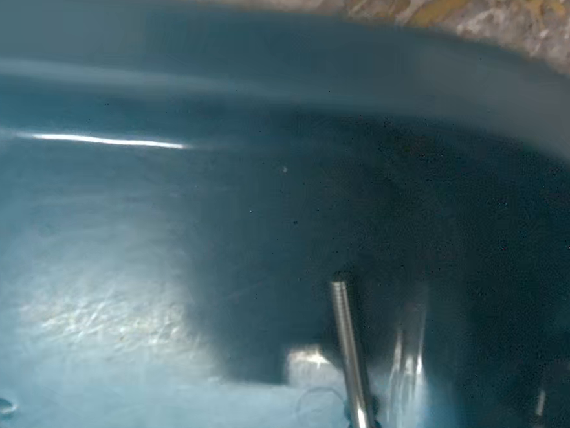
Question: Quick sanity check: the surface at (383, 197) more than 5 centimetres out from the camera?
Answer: yes

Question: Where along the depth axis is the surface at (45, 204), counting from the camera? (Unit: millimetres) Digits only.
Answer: 100

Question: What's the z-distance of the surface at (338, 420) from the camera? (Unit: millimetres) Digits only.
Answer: 115

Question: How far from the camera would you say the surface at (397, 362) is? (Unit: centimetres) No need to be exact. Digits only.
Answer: 11

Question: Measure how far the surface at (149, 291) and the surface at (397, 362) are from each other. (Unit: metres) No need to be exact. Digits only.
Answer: 0.06

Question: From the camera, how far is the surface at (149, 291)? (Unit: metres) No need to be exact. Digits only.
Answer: 0.11

